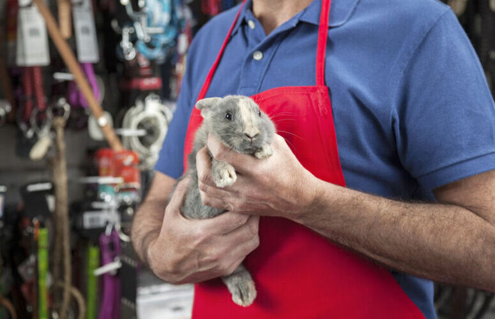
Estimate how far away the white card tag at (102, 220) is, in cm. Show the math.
Edges: (82, 221), (119, 217)
Real size ≈ 22.1 cm
Apparent size = √((119 - 82)² + (221 - 217)²) = 37 px
Focal length ≈ 470 px
Distance from the camera = focal length · real size / apparent size = 470 · 22.1 / 37 = 280.7 cm
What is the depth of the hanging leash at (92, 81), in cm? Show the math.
Edges: (84, 63), (84, 108)
Real size ≈ 27.3 cm
Apparent size = 108 - 63 = 45 px
Distance from the camera = focal length · real size / apparent size = 470 · 27.3 / 45 = 285.1 cm
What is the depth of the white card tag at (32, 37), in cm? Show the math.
Edges: (32, 0), (32, 66)
Real size ≈ 36.0 cm
Apparent size = 66 - 0 = 66 px
Distance from the camera = focal length · real size / apparent size = 470 · 36.0 / 66 = 256.4 cm
